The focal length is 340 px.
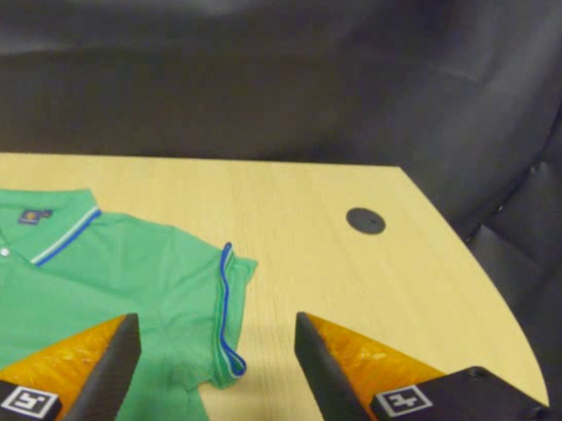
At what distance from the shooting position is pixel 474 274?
0.369 meters

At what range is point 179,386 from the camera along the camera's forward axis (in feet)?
0.680

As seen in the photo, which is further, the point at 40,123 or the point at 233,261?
the point at 40,123

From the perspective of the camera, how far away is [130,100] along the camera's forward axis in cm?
38.2

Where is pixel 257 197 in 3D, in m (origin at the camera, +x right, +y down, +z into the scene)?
(-0.030, -0.020, 0.427)

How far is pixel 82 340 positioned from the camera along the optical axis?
0.349 feet

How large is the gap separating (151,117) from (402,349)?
0.442 m

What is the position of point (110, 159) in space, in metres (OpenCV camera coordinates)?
(-0.251, -0.084, 0.433)

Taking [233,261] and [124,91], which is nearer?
[233,261]

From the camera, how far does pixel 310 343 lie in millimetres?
130

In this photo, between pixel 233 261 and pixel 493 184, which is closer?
pixel 233 261

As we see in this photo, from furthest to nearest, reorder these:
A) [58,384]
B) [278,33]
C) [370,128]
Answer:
[370,128] > [278,33] > [58,384]

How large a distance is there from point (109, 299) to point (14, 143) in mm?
353

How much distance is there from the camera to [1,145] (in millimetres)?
368

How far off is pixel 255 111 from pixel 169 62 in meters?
0.143

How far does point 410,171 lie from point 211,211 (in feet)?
1.283

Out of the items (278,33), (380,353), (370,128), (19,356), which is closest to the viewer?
(380,353)

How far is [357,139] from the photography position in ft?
1.699

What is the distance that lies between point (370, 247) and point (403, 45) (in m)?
0.326

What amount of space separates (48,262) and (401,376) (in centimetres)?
31.7

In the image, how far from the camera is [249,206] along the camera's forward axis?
16.03 inches

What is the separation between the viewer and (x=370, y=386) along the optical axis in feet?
0.296

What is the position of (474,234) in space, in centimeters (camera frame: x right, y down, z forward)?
(50.4, 8.0, 73.7)
